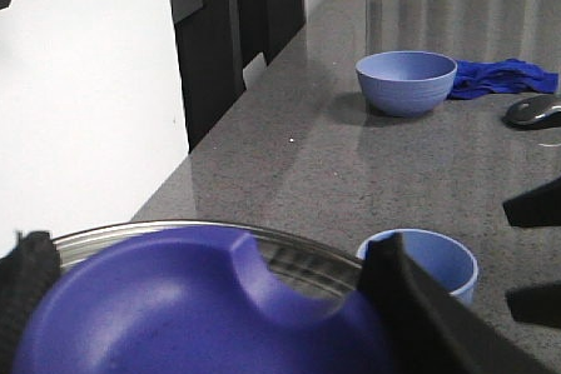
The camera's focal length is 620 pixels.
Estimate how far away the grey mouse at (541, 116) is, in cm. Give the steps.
Physical span ≈ 4.6 cm
Edge pixels: (539, 95), (543, 128)
Span in pixels = sqrt((543 - 539)^2 + (128 - 95)^2) = 33 px
Depth = focal length * physical span / span in pixels = 620 * 4.6 / 33 = 86.4 cm
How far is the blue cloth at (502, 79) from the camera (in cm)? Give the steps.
Physical span ≈ 5.0 cm
Edge pixels: (502, 62), (503, 92)
Span in pixels = sqrt((503 - 502)^2 + (92 - 62)^2) = 30 px
Depth = focal length * physical span / span in pixels = 620 * 5.0 / 30 = 103.3 cm
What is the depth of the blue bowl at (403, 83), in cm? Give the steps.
Physical span ≈ 12.8 cm
Edge pixels: (360, 84), (452, 84)
Span in pixels = 452 - 360 = 92 px
Depth = focal length * physical span / span in pixels = 620 * 12.8 / 92 = 86.3 cm
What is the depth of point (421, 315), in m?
0.086
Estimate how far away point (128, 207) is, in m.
0.715
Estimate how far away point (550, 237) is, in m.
0.627
